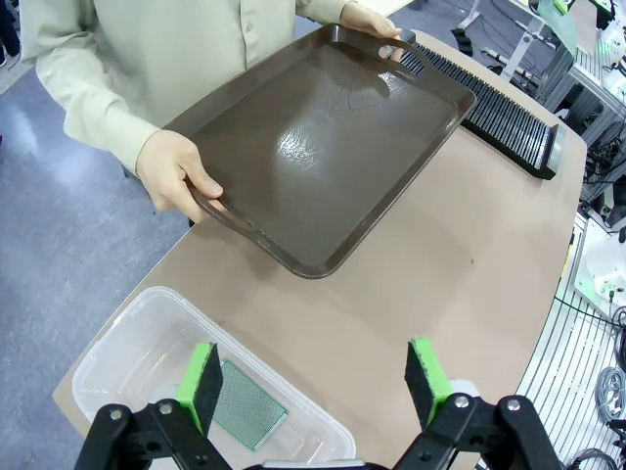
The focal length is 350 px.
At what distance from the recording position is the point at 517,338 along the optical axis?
0.52 meters

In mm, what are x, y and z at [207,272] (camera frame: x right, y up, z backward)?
(-161, -50, -523)

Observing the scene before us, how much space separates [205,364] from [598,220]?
2288 mm

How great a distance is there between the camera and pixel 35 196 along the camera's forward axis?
1.46 metres

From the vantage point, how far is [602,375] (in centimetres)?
61.9

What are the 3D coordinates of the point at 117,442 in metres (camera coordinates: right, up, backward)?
(-0.058, -0.060, -0.082)

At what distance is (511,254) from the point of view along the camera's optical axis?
57.9cm

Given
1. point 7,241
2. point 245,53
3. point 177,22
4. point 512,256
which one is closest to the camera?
point 177,22

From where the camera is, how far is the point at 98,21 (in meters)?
0.38

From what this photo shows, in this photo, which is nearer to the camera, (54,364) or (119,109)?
(119,109)

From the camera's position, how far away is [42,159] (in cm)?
155.1

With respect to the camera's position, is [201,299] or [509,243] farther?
[509,243]

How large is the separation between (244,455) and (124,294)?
113.3 centimetres

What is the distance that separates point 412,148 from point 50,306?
5.220 ft

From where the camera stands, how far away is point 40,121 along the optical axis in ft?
5.43

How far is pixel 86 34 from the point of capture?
1.225 ft

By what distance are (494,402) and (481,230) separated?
11.91 inches
